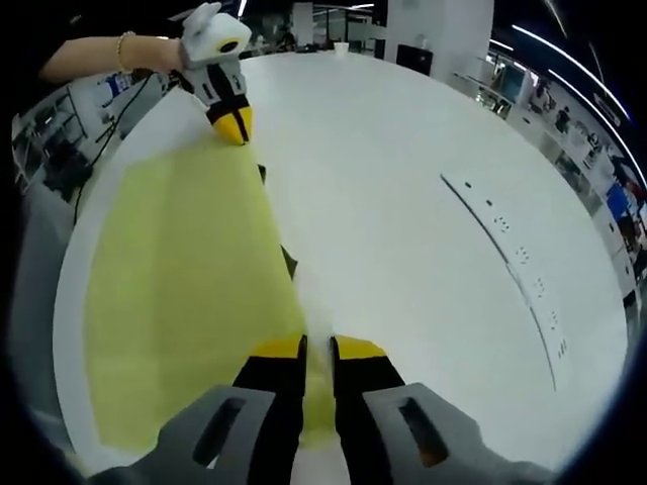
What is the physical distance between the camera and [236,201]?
0.182 metres

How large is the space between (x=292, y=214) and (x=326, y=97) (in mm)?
323

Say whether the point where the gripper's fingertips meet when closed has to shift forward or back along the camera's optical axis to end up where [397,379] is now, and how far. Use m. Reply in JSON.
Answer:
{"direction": "back", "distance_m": 0.062}

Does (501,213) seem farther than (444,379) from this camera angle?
Yes

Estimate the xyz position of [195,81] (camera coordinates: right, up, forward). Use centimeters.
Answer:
(-14.9, 19.5, 17.0)

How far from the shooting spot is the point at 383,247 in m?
0.160

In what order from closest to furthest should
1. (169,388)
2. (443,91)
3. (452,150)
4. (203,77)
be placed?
(169,388), (203,77), (452,150), (443,91)

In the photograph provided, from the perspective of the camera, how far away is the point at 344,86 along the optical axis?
0.412 meters

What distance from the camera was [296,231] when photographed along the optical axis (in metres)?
0.169

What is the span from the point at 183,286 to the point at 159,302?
0.087ft

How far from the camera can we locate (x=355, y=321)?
0.129m

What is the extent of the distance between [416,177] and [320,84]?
399 mm

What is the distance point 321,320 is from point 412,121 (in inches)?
13.59

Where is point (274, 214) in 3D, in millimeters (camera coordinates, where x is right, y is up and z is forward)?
(-38, 24, 178)

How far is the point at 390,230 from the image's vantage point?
0.555 feet

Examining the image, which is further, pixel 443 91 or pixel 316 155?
pixel 443 91

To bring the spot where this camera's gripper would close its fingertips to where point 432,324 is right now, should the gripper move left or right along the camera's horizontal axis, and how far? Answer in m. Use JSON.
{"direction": "right", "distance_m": 0.066}

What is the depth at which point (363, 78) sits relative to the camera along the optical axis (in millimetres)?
480

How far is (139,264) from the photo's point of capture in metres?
0.145

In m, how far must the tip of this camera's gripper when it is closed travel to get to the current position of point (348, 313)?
0.013

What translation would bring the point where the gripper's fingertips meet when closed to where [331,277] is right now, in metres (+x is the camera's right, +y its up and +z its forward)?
(-0.003, 0.032, 0.020)

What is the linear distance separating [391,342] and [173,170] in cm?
29.7

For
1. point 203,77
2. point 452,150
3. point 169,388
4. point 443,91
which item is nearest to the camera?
point 169,388

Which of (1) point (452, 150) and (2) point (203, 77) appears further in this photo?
(1) point (452, 150)

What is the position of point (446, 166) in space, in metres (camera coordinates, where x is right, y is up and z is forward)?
(0.162, 0.099, 0.226)

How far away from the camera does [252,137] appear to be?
26.1 cm

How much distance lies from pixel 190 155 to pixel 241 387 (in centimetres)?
28.3
